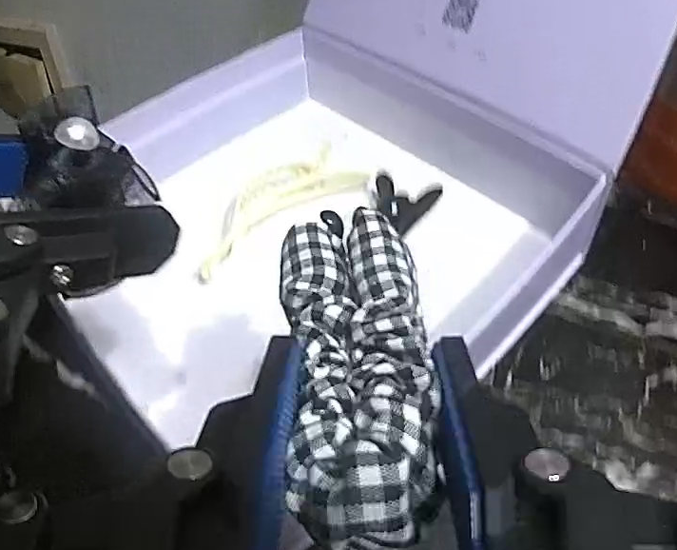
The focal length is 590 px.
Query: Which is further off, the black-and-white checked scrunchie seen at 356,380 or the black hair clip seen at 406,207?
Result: the black hair clip
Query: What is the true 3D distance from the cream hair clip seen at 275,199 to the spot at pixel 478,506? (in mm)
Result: ~275 mm
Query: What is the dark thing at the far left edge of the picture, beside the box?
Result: Part of a robot arm
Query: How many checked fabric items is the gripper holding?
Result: Just one
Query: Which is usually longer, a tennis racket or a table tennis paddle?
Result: A tennis racket
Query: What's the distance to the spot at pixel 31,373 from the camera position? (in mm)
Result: ~269 mm
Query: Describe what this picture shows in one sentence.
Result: A robot gripper holds a black-and-white checked, gathered fabric item over an open pale lilac box with a cream item and a black item inside, on a dark marbled surface.
